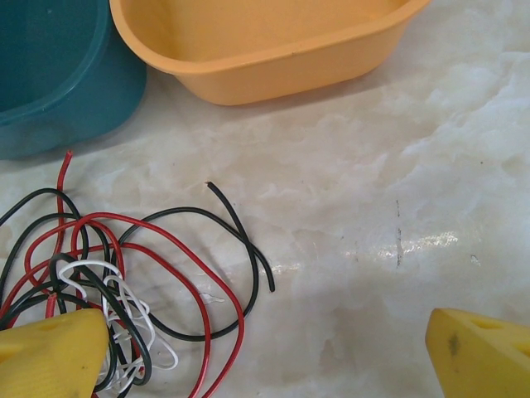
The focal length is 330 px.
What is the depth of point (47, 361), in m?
0.070
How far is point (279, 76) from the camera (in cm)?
16.7
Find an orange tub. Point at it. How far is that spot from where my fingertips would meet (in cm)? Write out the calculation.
Where the fingertips would meet: at (267, 325), depth ≈ 9.3 cm
Orange tub: at (252, 66), depth ≈ 14.5 cm
Forward = object depth - fingertip depth = 14.5 - 9.3 = 5.2 cm
Right of the fingertips ≈ -0.6 cm
Down from the fingertips ≈ -9.6 cm
Distance = sqrt(forward^2 + right^2 + down^2) = sqrt(5.2^2 + (-0.6)^2 + (-9.6)^2) = 10.9 cm
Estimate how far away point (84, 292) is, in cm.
19.2
